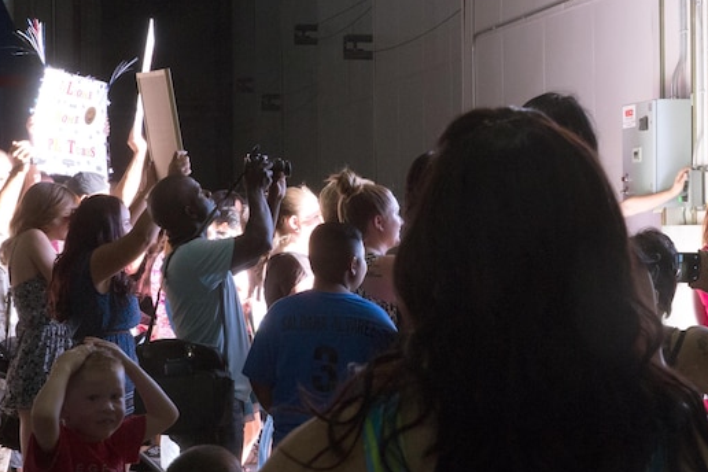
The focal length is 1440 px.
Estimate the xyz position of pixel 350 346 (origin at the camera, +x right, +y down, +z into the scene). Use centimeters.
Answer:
(-1, 34, 447)

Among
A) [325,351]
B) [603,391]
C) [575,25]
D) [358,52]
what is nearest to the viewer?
[603,391]

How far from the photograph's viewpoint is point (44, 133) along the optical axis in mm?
7593

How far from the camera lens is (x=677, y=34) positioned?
308 inches

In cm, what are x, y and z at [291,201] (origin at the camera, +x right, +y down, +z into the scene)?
(-32, -18, 744)

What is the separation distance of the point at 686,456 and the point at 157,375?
3854 millimetres

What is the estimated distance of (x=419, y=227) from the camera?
1.34 meters

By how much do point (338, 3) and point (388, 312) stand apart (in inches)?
420

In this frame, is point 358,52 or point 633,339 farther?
point 358,52

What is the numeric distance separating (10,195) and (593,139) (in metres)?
4.82

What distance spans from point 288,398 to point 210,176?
65.8ft

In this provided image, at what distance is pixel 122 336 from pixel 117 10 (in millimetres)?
20162

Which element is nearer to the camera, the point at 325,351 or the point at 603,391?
the point at 603,391

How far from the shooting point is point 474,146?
1.32 meters

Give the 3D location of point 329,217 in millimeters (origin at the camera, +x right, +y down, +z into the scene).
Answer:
(-94, -74, 5715)

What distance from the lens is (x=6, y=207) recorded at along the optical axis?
23.6 ft

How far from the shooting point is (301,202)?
7473 mm

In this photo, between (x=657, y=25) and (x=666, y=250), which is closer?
(x=666, y=250)

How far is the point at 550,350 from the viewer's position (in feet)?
4.19

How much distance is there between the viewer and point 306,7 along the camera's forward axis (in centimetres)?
1728

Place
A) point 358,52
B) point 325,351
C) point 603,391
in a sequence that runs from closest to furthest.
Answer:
point 603,391
point 325,351
point 358,52

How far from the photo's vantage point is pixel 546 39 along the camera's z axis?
9667mm

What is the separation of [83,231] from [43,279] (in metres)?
0.39
